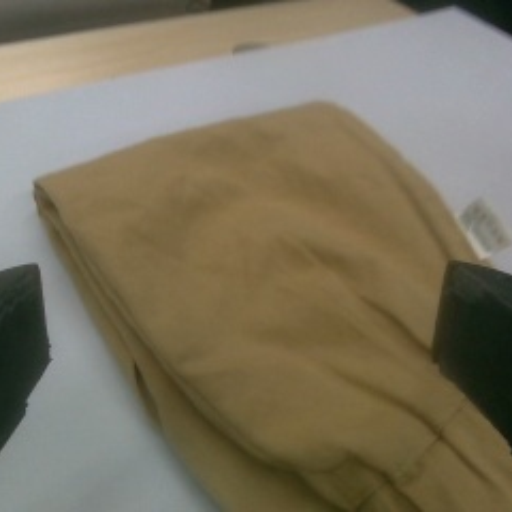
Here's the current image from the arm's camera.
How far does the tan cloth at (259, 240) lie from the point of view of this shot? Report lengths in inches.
8 in
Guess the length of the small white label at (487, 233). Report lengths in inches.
1 in
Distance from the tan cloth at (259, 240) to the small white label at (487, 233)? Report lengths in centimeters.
10 cm
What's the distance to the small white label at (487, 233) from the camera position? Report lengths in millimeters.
207 mm
